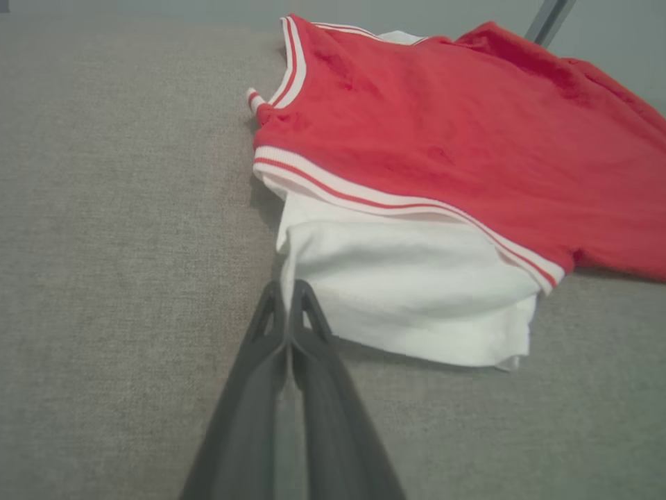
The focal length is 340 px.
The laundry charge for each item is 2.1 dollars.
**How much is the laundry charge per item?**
The laundry charge is 2.1 dollars per item.

**Estimate the distance that separates the surface at (451, 83) and the spot near (405, 292).**
I get 8.4 inches.

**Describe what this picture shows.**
A dark gripper pinches the edge of a white cloth that lies partly under a red garment with white and red striped trim, on a grey surface.

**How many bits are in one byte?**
Eight bits

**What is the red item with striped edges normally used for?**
It is normally worn as clothing.

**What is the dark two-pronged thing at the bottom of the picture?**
A gripper

